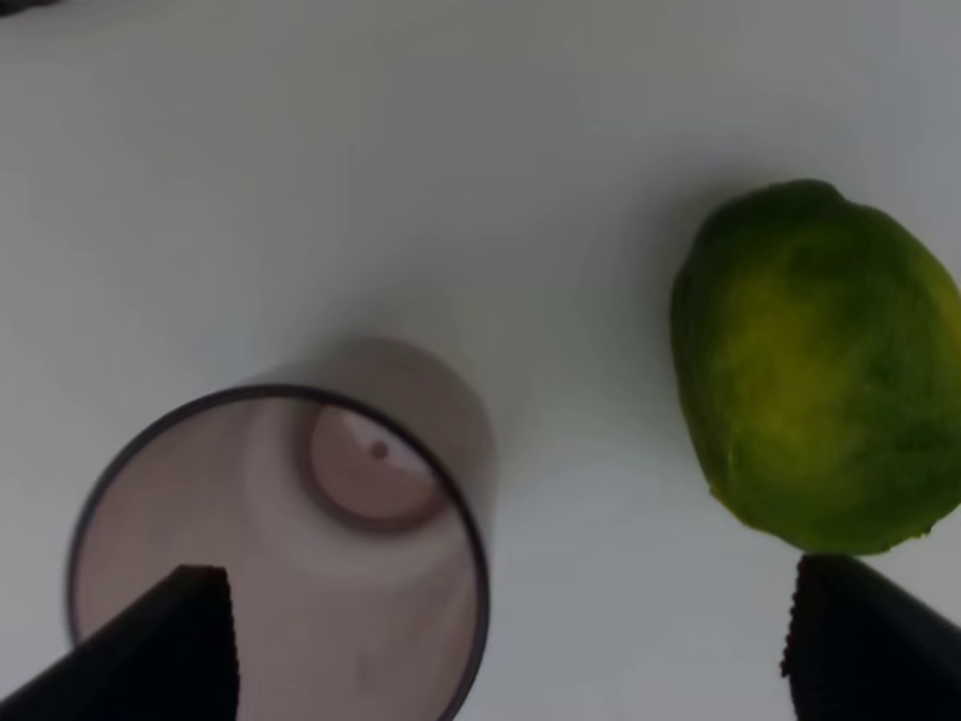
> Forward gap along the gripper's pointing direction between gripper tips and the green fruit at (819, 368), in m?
roughly 0.054 m
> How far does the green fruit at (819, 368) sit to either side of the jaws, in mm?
58 mm to the right
